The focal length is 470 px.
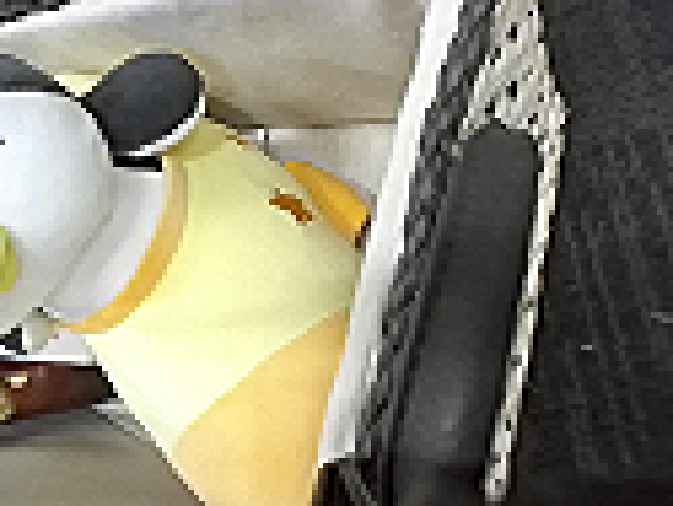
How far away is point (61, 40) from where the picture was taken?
23.2 centimetres

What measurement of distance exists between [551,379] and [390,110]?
0.548 ft

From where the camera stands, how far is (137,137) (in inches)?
7.27

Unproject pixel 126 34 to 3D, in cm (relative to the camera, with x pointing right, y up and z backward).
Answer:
(-10.1, 10.5, -21.8)

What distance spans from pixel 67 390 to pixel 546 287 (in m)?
0.313

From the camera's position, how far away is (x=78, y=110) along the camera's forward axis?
15.0 centimetres

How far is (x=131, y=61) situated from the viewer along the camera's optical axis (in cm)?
19.8

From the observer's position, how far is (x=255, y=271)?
0.192m

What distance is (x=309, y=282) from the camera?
0.650ft

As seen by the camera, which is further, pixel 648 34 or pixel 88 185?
pixel 648 34

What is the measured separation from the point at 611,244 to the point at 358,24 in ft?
0.550

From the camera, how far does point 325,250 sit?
20.9 cm

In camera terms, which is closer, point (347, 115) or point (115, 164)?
point (115, 164)

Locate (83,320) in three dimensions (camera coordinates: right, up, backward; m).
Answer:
(-0.107, -0.028, -0.188)

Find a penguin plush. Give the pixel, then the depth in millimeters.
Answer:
[121, 255], 176 millimeters

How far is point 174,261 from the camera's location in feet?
0.616

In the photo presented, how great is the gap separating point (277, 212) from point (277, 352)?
0.061 metres
